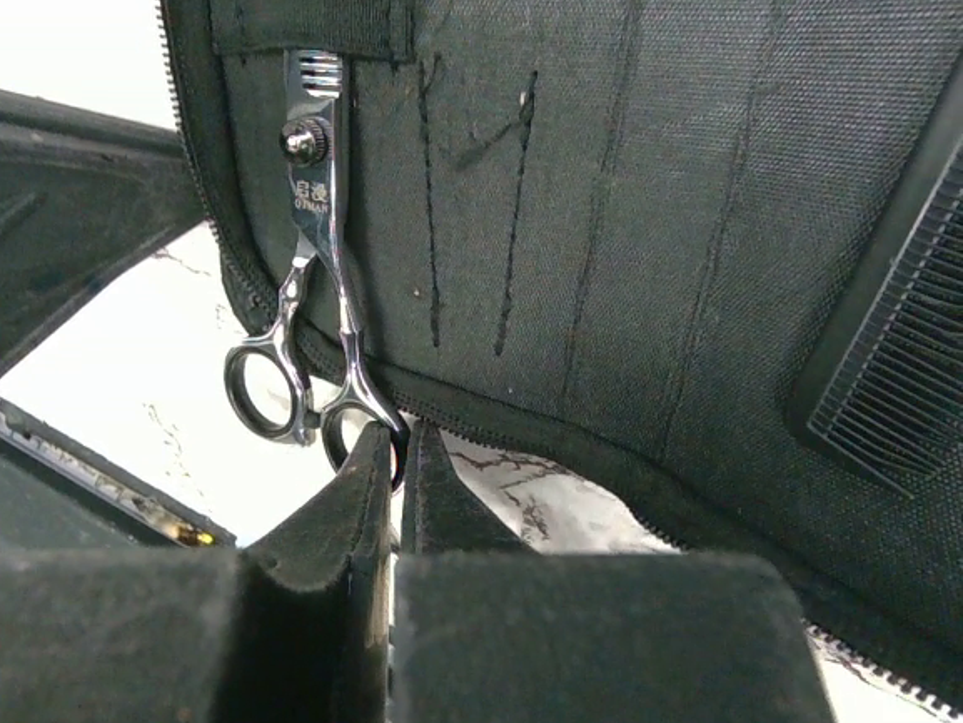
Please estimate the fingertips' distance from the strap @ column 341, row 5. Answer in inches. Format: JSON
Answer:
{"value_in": 3.5}
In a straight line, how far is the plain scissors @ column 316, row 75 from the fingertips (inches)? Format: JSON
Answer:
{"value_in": 3.1}
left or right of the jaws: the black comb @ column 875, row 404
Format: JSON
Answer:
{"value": "right"}
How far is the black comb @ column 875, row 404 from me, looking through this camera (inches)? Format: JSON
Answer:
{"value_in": 4.0}
